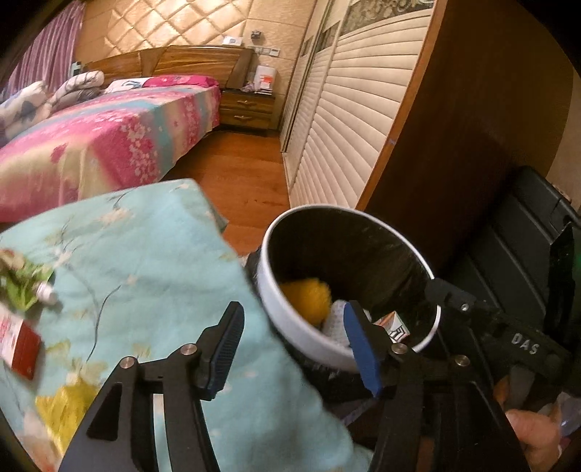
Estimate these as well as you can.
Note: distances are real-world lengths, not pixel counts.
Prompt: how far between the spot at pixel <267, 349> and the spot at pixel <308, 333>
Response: 4 cm

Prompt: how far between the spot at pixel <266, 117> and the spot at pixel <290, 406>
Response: 213 cm

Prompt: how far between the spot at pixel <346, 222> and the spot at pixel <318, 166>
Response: 61 cm

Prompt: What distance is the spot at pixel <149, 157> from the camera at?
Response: 69 cm

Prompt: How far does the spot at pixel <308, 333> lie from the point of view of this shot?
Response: 15 cm

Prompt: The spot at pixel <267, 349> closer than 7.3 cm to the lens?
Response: no

